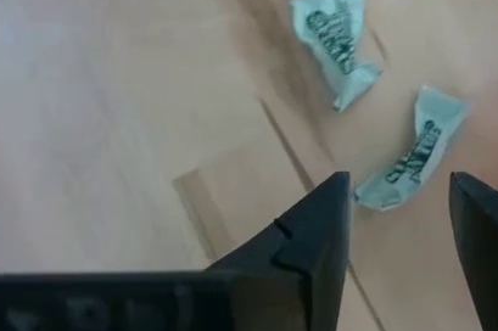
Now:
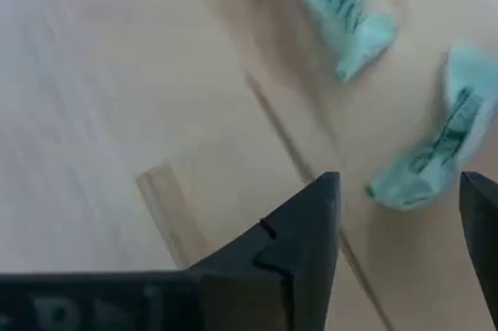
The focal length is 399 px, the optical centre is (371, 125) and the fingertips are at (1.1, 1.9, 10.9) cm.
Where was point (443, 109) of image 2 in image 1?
[412, 136]
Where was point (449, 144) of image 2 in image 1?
[416, 163]
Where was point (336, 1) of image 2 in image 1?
[335, 51]
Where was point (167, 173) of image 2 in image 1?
[196, 177]
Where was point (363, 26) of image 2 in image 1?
[355, 72]
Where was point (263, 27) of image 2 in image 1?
[276, 67]
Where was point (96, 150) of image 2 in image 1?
[139, 157]
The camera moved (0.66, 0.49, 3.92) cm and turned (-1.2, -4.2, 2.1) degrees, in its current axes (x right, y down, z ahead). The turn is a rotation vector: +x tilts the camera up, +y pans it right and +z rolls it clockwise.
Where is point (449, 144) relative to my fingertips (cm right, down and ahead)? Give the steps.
Match in image 1: (416, 163)
Lens distortion: small
With the camera's turn undone = (416, 163) rotated by (1.2, 4.2, -2.1) degrees = (447, 153)
Shift in y = 153 - 144 = 9 px, too small to triangulate
Depth by eye ≈ 11.4 cm
Right of the camera = (x - centre x) × depth / focal length = (449 - 371) × 11.4 / 399 = 2.2 cm
Down from the camera = (y - centre y) × depth / focal length = (144 - 125) × 11.4 / 399 = 0.5 cm
From the fingertips = (right, down, depth) - fingertips = (2.2, 0.5, 11.4) - (1.1, 1.9, 10.9) = (1.1, -1.4, 0.5) cm
Is that point where the fingertips would close? maybe
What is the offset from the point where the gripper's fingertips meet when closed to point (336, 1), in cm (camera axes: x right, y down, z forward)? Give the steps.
Match in image 1: (335, 51)
Lens distortion: small
With the camera's turn undone = (335, 51) rotated by (1.2, 4.2, -2.1) degrees = (361, 43)
Shift in y = 43 - 1 = 42 px
Pixels from centre = 43 - 125 = -82 px
Depth = (focal length × move down - pixels from centre × move ahead) / shift = (399 × 0.49 - (-82) × 3.92) / 42 = (195.51 - (-321.44)) / 42 = 516.95 / 42 = 12.3 cm
Right of the camera = (x - centre x) × depth / focal length = (336 - 371) × 12.3 / 399 = -1.1 cm
Down from the camera = (y - centre y) × depth / focal length = (1 - 125) × 12.3 / 399 = -3.8 cm
From the fingertips = (right, down, depth) - fingertips = (-1.1, -3.8, 12.3) - (1.1, 1.9, 10.9) = (-2.2, -5.7, 1.4) cm
Is that point where the fingertips would close? no
